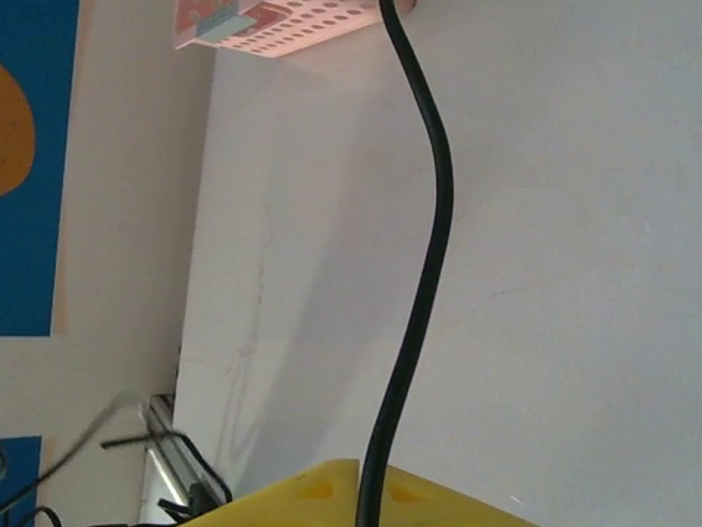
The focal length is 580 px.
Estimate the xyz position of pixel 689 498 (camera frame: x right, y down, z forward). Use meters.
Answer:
(0.107, 0.075, 0.178)

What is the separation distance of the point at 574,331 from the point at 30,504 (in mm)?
727

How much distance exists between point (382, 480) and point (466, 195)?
0.21 metres

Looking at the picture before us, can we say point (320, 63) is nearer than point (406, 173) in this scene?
No

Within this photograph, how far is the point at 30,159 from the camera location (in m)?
0.64

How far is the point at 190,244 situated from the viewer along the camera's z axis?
0.75m

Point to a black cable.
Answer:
[441, 226]

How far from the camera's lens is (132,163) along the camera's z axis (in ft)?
2.29

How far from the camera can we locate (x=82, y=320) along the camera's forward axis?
0.70 m

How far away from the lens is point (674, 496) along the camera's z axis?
7.14 inches

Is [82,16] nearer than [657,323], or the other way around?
[657,323]

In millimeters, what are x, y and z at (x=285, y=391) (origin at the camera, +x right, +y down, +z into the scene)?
(-48, 94, 422)

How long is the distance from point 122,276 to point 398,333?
505mm

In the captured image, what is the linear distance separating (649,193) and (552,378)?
0.258ft

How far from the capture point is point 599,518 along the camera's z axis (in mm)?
203

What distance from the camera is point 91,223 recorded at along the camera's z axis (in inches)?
26.95

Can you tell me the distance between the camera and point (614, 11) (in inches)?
8.53

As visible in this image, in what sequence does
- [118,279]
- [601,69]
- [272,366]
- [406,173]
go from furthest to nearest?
[118,279]
[272,366]
[406,173]
[601,69]
